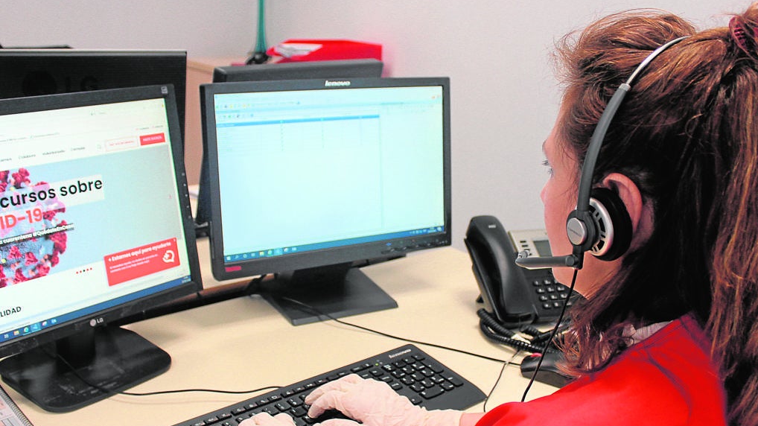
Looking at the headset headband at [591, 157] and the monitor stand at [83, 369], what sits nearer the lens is the headset headband.
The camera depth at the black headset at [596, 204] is 0.928 m.
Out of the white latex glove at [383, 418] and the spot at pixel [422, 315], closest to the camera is the white latex glove at [383, 418].
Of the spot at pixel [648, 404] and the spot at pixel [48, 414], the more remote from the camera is the spot at pixel [48, 414].
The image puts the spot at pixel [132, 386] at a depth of 1.274 m.
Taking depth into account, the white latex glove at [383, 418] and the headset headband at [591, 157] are 0.403 m apart.
